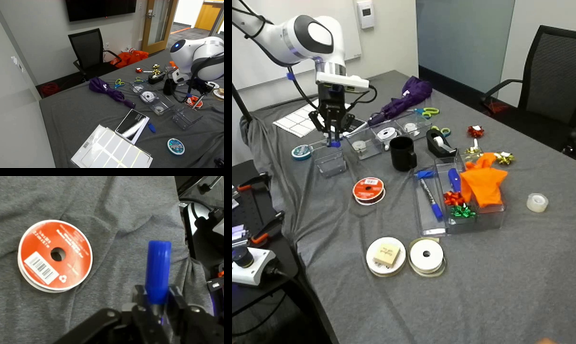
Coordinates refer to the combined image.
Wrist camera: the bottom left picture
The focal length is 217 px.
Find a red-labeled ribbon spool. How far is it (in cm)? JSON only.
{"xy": [71, 258], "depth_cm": 30.6}
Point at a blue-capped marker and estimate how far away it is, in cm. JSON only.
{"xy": [158, 267], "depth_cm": 16.2}
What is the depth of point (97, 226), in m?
0.355
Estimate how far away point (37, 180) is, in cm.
32.8
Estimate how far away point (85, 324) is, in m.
0.111
